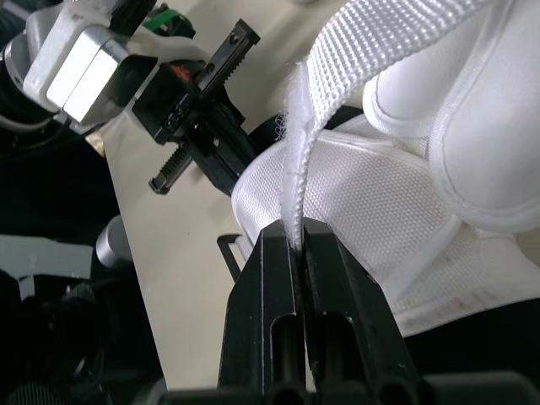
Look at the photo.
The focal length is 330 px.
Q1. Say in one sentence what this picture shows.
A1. A black gripper holds the frayed end of a white woven strap above a pale tabletop, with more white padded fabric beside it.

Q2. Let me check the distance from the surface at <121, 329> to the surface at <155, 180>. In millimeters, please.
A2. 241 mm or so.

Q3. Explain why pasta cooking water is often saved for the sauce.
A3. Its starch helps thicken the sauce and makes it cling to the pasta.

Q4. Note to self: check how much farther the surface at <62, 389> is from the camera than the white strap near <353, 60>. In millimeters, please.
A4. By about 255 mm.

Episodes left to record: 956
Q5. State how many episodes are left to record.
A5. There are 956 episodes left to record.

Q6. Next, the distance between the surface at <206, 86> and the white strap near <353, 60>. In millimeters, please.
A6. approx 122 mm

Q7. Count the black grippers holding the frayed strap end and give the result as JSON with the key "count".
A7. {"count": 1}

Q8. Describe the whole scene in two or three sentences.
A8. At the bottom, dark jaws pinch a white woven strap whose edge is fraying, and white mesh and padded fabric fill the right side. Another black mechanical device with a white and silver housing reaches in from the upper left over a pale table. The area beyond the table's edge on the left is dark and cluttered.

